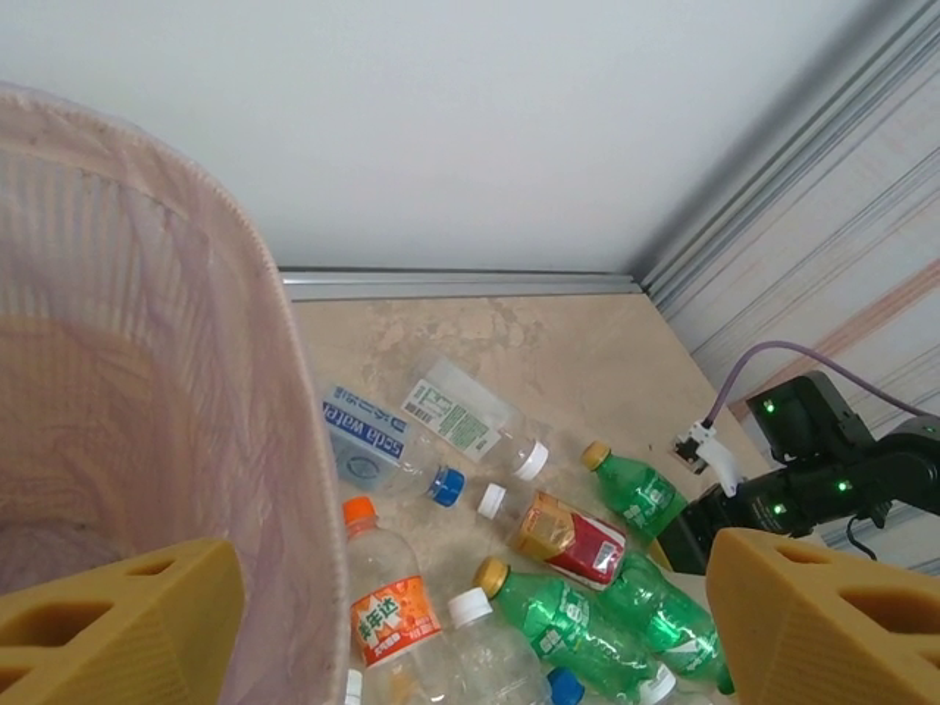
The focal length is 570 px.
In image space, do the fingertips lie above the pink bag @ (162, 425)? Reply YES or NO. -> NO.
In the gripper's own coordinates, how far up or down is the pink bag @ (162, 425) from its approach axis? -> Down by 3.4 inches.
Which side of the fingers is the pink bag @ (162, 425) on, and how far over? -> Left by 6.0 inches.
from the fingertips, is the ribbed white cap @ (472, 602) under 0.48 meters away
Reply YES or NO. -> YES.
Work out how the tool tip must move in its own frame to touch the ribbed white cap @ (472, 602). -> Right by 0.1 inches, down by 11.4 inches, forward by 9.2 inches.
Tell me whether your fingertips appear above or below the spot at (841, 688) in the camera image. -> Above.
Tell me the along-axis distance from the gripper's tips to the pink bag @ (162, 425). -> 6.6 inches.
